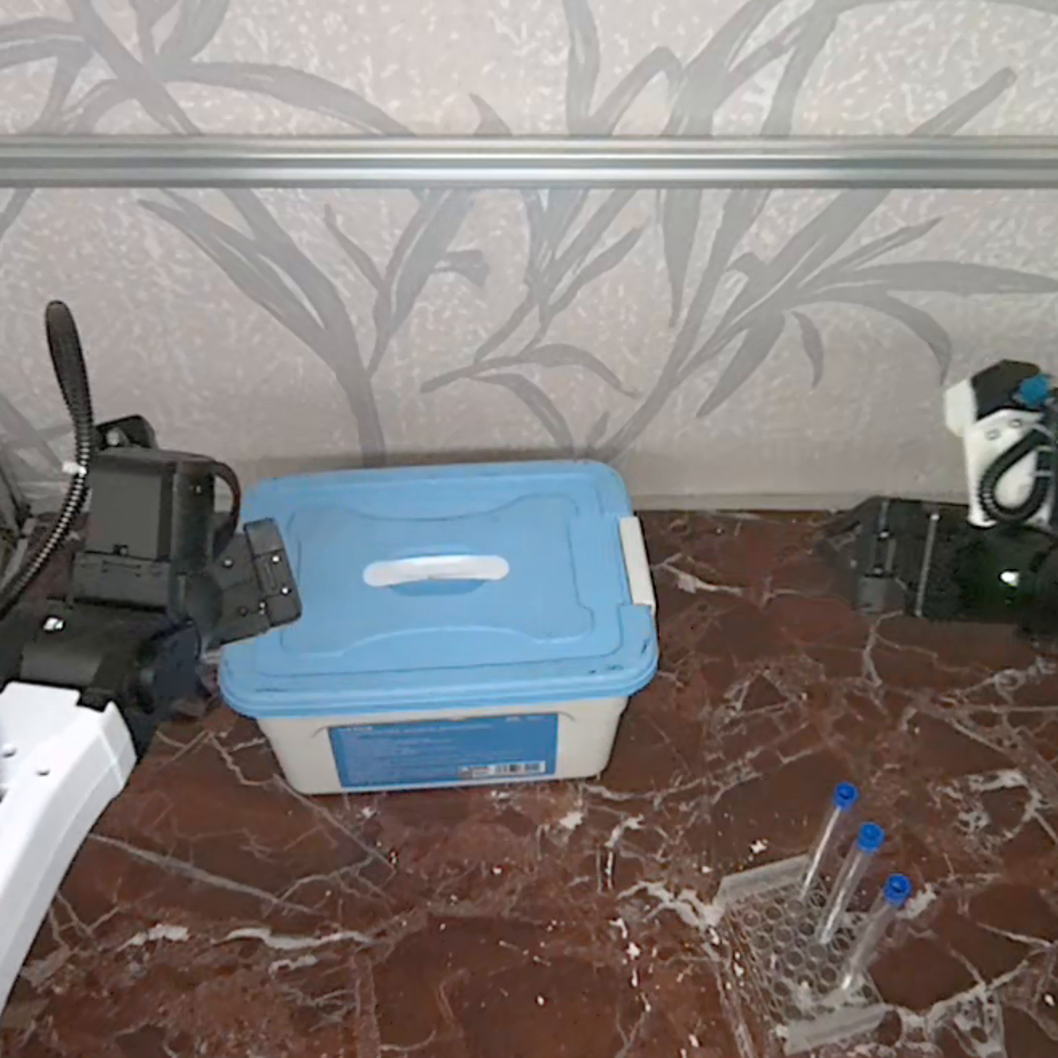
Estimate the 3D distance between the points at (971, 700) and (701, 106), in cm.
57.3
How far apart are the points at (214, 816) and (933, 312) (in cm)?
80.1
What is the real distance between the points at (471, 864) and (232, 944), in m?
0.200
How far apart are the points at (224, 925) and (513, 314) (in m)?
0.601
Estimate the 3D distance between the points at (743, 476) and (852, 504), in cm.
12.5
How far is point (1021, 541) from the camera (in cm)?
63.6
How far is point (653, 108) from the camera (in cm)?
95.5
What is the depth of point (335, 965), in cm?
92.3
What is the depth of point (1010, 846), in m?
0.990
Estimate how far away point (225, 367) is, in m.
1.150
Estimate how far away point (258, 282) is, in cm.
107.5
